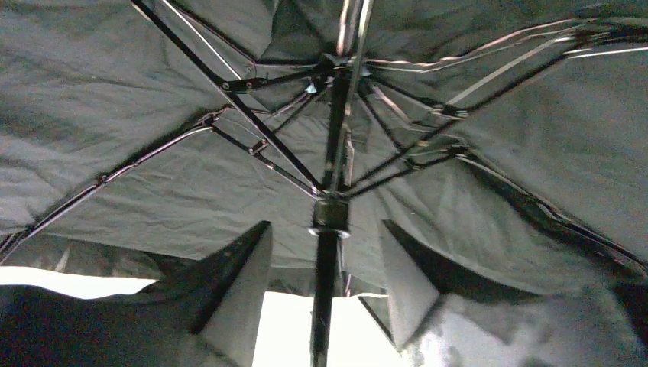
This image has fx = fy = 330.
**Question:** Which one is less deep in the scene, pixel (508, 95) or pixel (448, 349)? Tell me briefly.
**Answer:** Pixel (448, 349), it seems.

**Question:** Is the distance from the camera to pixel (433, 56) greater than the distance to pixel (210, 314)?
**Answer:** Yes

**Question:** Range to pixel (205, 339)? Tell me briefly.
**Answer:** Looks like 7 cm.

**Question:** What's the distance to pixel (510, 155) from the camera position? Tell me briefly.
**Answer:** Roughly 24 cm.

**Question:** Say the depth of pixel (417, 311). Tell me briefly.
**Answer:** Around 9 cm.

**Question:** Tell me how far it is between pixel (417, 311) and pixel (433, 56). Answer in a sentence.
**Answer:** The distance is about 15 cm.

